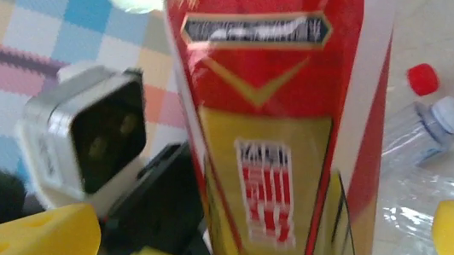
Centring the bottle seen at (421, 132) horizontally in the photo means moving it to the left.
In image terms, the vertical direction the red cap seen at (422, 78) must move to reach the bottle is down.
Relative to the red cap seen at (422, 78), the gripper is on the left.
